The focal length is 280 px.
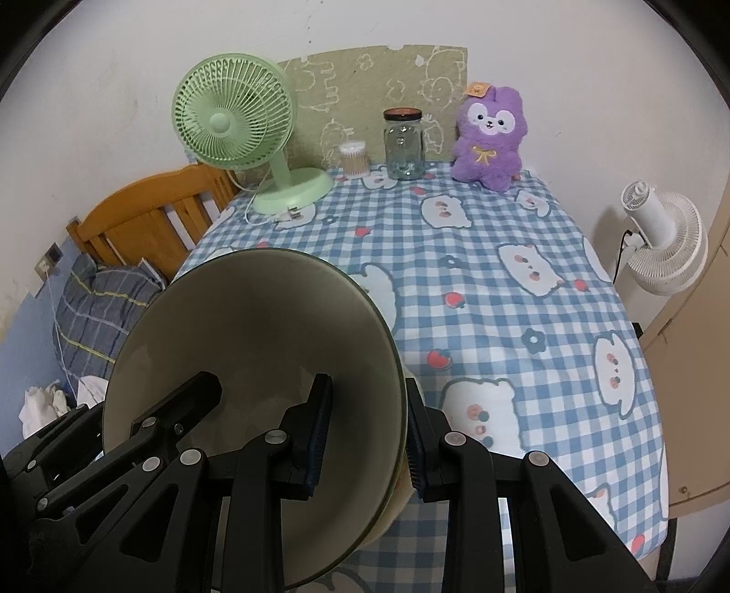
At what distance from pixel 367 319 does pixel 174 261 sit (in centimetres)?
101.0

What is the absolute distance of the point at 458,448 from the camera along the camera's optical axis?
7.0 cm

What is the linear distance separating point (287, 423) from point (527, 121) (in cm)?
68.0

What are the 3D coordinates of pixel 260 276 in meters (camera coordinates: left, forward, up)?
(0.044, 0.115, 0.016)

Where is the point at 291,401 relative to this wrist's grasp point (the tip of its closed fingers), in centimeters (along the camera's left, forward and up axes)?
(3.7, 0.6, -0.8)

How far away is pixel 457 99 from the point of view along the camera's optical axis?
16.65 inches

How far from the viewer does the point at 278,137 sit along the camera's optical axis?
0.362m

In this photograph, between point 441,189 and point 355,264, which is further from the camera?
point 441,189

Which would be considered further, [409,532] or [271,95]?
[271,95]

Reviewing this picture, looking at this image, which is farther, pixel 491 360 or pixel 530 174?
pixel 530 174

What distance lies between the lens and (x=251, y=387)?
0.138 metres

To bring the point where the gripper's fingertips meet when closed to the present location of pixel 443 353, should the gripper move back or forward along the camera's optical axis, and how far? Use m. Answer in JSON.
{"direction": "forward", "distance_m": 0.139}

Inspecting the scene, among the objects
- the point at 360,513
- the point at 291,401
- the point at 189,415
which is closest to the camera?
the point at 360,513

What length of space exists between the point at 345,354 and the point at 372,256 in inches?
11.06

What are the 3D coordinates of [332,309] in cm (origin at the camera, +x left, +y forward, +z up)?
(1.1, 10.5, 0.2)

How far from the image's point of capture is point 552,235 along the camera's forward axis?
362 mm

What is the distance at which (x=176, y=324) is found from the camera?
114mm

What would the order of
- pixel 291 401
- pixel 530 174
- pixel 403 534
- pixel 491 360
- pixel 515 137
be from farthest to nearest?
1. pixel 530 174
2. pixel 515 137
3. pixel 491 360
4. pixel 403 534
5. pixel 291 401

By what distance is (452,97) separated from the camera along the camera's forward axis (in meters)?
0.423

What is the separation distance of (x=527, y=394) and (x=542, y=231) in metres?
0.285

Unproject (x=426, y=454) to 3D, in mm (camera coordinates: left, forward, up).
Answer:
(-18, 70, -39)

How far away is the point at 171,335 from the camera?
0.372ft

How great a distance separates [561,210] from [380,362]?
497 millimetres

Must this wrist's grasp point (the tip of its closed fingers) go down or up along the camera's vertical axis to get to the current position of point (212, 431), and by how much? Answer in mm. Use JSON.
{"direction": "down", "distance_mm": 27}

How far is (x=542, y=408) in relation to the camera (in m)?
0.214

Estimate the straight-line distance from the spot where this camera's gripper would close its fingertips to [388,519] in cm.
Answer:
9.2

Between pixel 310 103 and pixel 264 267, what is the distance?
1.813 ft
